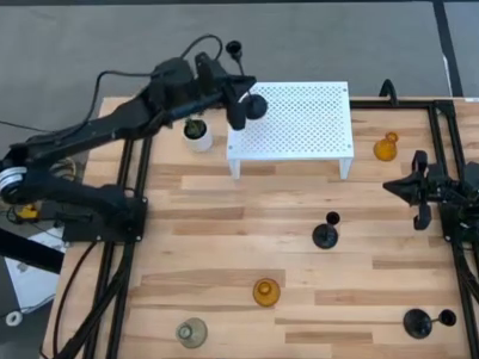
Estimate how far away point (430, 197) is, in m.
0.87
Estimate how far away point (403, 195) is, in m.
0.90
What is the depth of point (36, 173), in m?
0.68
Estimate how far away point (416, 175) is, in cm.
88.8
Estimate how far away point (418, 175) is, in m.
0.89
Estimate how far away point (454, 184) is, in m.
0.86
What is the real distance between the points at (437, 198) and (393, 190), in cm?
9.8
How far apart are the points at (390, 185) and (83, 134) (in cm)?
65.7
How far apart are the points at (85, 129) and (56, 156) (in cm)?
6.8
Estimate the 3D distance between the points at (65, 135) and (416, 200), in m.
0.74
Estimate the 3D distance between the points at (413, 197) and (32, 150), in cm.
76.9
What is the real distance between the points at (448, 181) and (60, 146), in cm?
79.9
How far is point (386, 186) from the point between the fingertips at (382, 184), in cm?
1.1
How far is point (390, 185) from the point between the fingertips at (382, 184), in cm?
1.8
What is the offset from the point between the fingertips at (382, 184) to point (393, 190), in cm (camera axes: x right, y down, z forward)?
2.3, 1.3, -0.8
